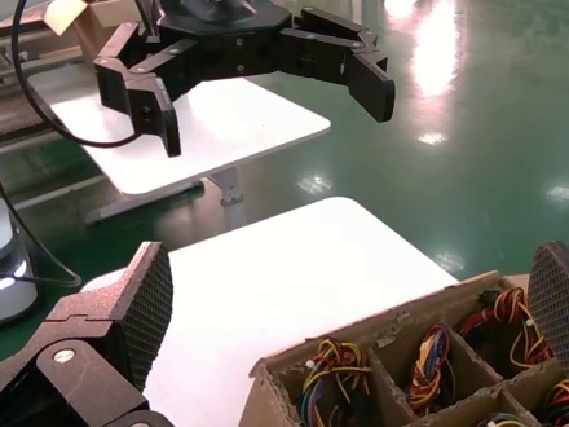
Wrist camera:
Prompt: Between point (471, 184) and the low white table at (277, 273), which is further from where the shot was taken?
A) the low white table at (277, 273)
B) point (471, 184)
Response: B

Prompt: Tell me the distance from the viewpoint to point (543, 220).
A) 0.5 metres
B) 0.3 metres
C) 1.1 metres
D) 2.2 metres
Response: D

Prompt: How far away does point (181, 390) sit from the point where this was shot?
A) 0.8 metres
B) 1.4 metres
C) 4.9 metres
D) 2.6 metres
Response: A

Prompt: Could you estimate how far point (519, 322) is from the camera?
A) 0.3 metres
B) 0.5 metres
Response: B

Prompt: What's the depth of point (51, 232) in this frame?
A) 2.3 metres
B) 1.0 metres
C) 1.5 metres
Response: A

